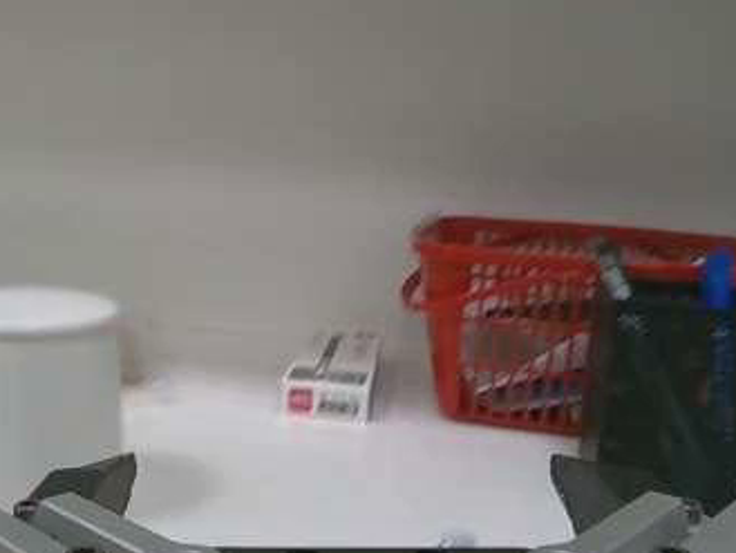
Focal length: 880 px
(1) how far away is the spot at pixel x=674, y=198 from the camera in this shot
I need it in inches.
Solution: Around 26.3 inches.
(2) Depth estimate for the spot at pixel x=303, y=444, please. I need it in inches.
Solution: Around 19.9 inches.
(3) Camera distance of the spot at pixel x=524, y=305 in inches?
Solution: Around 20.5 inches.
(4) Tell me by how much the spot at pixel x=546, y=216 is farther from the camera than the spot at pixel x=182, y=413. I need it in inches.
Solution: Around 5.3 inches.
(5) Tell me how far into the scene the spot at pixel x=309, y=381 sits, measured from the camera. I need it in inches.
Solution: Around 21.6 inches.
